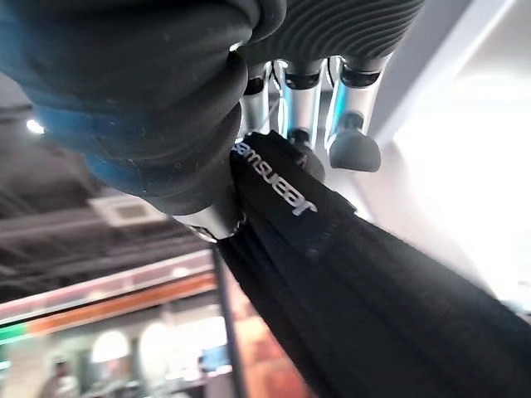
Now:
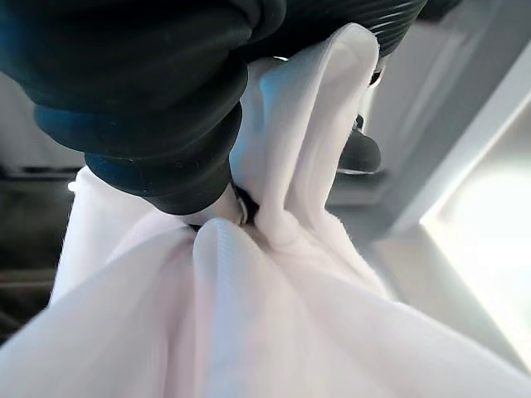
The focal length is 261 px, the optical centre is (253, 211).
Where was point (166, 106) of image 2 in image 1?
on the gripper
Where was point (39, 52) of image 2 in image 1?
on the gripper
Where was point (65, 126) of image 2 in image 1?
on the gripper
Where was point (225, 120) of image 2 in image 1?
on the gripper
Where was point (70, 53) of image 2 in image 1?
on the gripper
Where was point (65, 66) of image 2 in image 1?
on the gripper
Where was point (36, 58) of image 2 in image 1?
on the gripper
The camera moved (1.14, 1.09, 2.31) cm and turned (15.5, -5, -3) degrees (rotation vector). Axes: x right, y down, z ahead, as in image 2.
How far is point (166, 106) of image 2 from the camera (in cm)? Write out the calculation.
Same point in image 1: it moves with the camera, so can't triangulate
Depth by eye ≈ 5.2 cm
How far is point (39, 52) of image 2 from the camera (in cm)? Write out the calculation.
Same point in image 1: it moves with the camera, so can't triangulate
Depth by eye ≈ 4.1 cm
